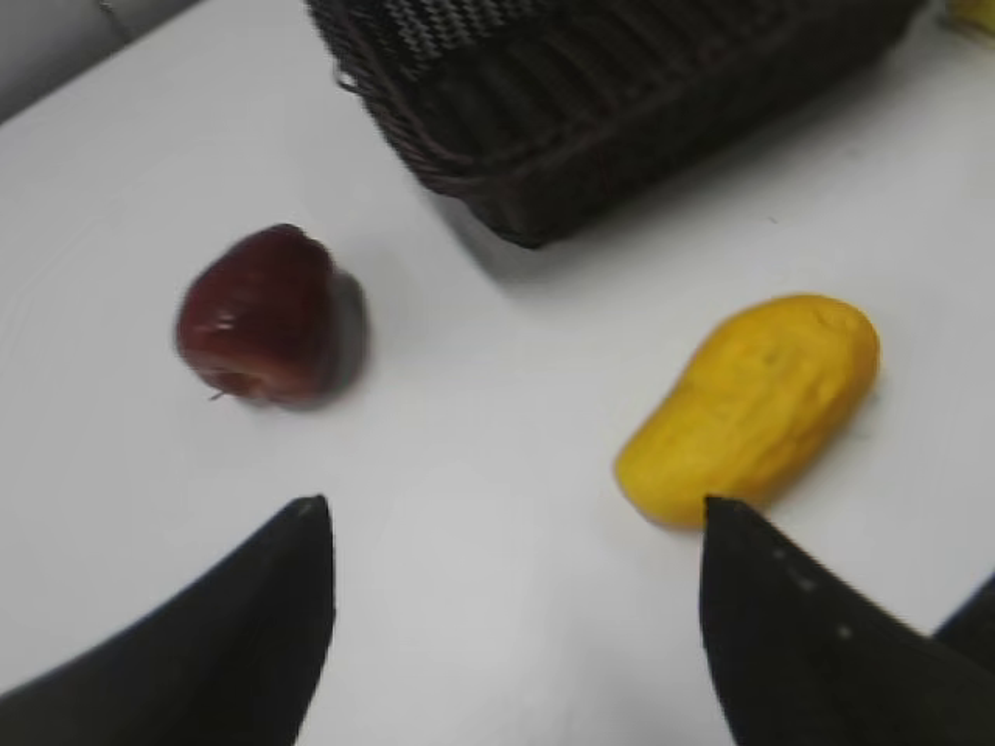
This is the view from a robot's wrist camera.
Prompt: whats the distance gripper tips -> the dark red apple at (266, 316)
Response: The distance from the fingertips to the dark red apple at (266, 316) is 23.2 centimeters.

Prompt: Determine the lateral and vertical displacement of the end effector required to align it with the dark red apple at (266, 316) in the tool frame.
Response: In the tool frame, pointing the fingers straight at the dark red apple at (266, 316) calls for a shift of 10.3 centimeters left and 2.7 centimeters down.

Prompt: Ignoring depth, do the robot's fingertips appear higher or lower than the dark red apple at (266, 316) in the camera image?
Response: The robot's fingertips are lower in the camera image.

